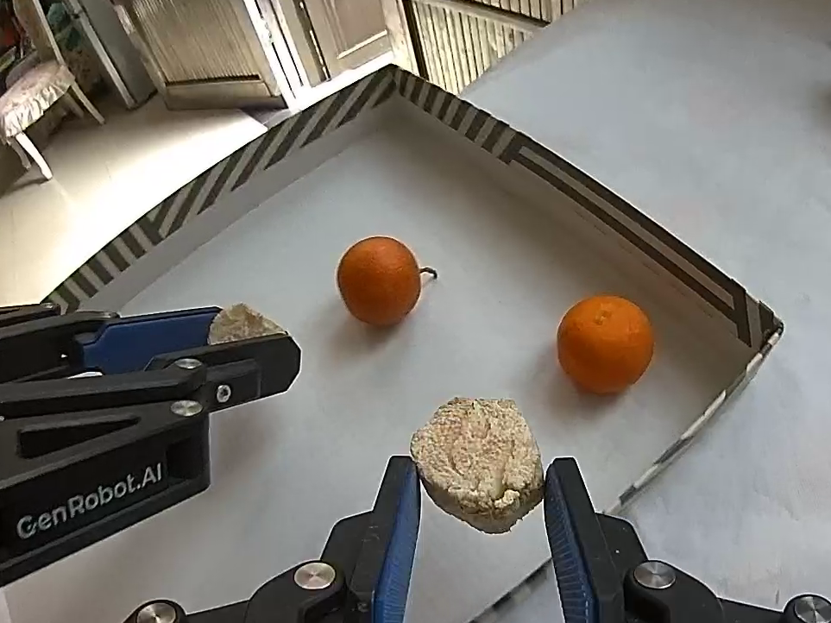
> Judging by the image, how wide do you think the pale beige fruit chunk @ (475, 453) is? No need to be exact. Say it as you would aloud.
twenty-six millimetres
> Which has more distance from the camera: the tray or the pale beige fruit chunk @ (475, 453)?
the tray
